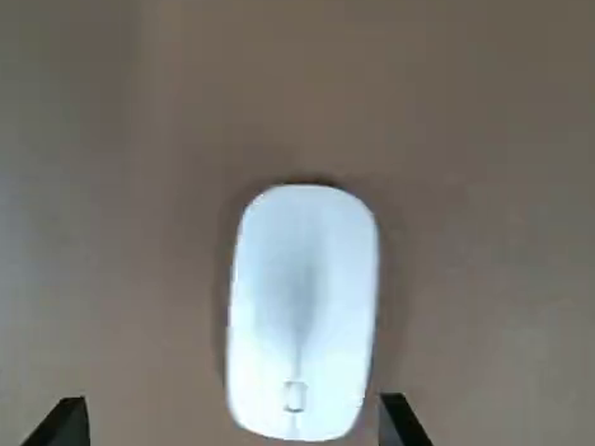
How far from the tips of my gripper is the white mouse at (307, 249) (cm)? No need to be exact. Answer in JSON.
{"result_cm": 8}
